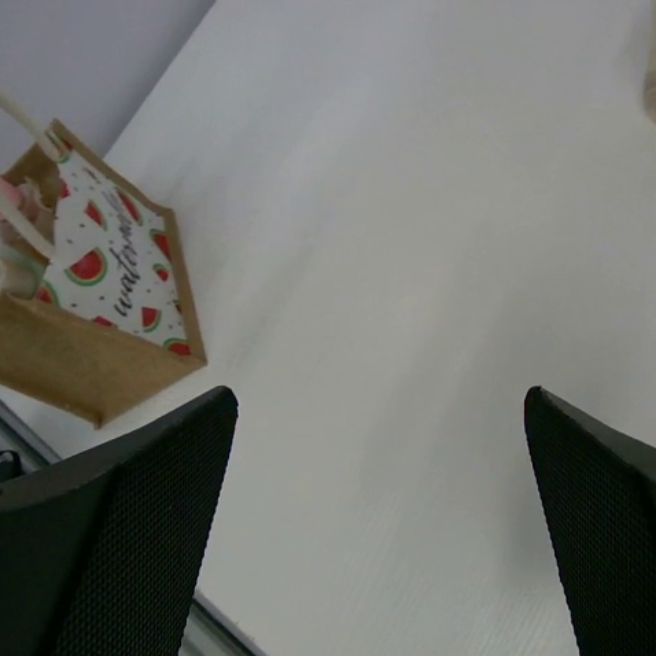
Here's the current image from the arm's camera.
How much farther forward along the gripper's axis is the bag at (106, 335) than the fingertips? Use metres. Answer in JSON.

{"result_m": 0.191}

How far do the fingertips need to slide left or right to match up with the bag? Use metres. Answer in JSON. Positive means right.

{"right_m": -0.225}

